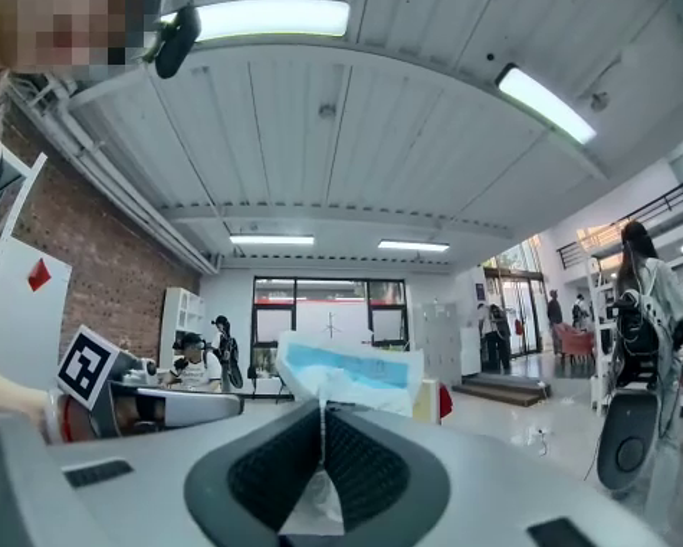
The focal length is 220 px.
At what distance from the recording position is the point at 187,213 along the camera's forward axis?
2610mm

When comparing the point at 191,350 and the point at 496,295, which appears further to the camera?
the point at 496,295

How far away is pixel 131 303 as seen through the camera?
2.086m

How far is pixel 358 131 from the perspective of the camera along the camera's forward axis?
6.235 feet

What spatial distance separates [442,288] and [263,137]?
4.739 metres

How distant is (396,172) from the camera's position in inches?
96.10

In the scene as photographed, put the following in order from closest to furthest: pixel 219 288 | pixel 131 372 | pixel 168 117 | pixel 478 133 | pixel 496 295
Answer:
1. pixel 131 372
2. pixel 168 117
3. pixel 478 133
4. pixel 219 288
5. pixel 496 295

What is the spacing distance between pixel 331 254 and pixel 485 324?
155.20 inches

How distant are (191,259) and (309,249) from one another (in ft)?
7.562

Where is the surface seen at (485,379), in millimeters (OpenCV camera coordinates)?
(2961, 2072, 3729)

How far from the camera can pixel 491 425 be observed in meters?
2.108

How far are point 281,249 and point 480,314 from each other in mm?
4803

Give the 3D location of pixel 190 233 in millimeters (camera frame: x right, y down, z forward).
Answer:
(-2673, -752, 3336)

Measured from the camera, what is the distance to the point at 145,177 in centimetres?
196.1

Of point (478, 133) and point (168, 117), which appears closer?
point (168, 117)

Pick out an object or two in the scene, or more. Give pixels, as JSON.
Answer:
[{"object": "packet", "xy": [341, 374]}]

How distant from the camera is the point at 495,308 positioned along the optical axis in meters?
4.520

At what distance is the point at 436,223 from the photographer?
131.39 inches
